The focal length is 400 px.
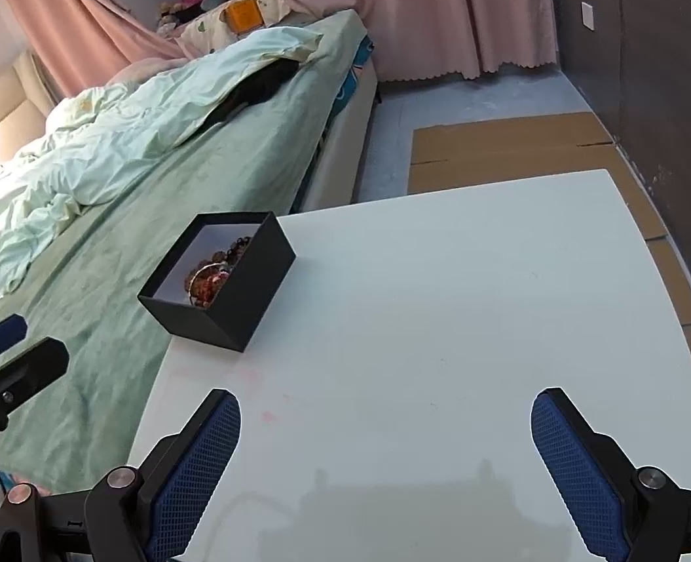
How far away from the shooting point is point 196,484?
0.263 ft

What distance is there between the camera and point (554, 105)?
48.87 inches

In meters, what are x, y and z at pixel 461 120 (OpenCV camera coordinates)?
(0.410, -0.581, 1.338)

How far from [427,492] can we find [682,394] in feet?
0.57

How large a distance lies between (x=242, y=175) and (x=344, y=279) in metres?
0.33

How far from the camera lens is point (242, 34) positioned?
1.30 metres

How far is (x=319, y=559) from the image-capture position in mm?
200

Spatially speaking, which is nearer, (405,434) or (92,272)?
(405,434)

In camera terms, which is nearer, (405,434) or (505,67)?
(405,434)

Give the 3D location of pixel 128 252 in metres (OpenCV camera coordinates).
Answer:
(-0.324, -0.042, 0.539)

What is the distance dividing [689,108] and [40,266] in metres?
1.38

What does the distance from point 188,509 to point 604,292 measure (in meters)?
0.29

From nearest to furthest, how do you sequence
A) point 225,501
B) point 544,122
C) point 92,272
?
point 225,501 < point 92,272 < point 544,122

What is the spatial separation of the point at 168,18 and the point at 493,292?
242.0cm

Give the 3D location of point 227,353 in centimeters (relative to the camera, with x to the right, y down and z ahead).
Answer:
(-10.3, 6.3, 33.8)

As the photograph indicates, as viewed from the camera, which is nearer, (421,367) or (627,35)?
(421,367)

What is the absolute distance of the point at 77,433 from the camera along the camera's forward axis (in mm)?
333

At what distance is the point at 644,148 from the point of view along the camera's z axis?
0.80 meters

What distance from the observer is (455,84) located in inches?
62.05

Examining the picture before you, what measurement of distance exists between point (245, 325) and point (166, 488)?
0.891ft

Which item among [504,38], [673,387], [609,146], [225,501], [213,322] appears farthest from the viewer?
[504,38]

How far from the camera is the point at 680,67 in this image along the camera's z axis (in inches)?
20.28

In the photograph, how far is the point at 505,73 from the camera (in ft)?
5.03
